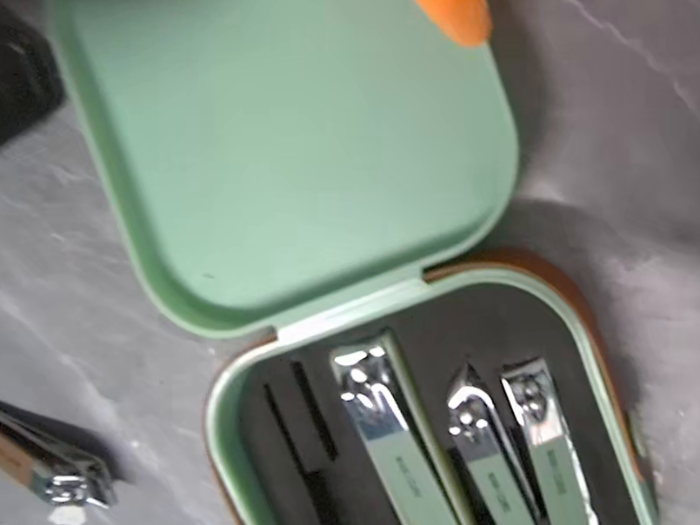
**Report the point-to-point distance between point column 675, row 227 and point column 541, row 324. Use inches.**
1.7 inches

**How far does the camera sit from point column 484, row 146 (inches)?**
5.8 inches

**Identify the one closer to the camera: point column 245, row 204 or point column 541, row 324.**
point column 541, row 324

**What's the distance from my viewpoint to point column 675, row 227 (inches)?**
5.2 inches

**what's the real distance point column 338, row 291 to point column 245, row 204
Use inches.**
1.3 inches

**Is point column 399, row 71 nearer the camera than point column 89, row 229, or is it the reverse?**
point column 399, row 71

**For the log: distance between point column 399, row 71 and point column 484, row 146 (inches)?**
1.1 inches

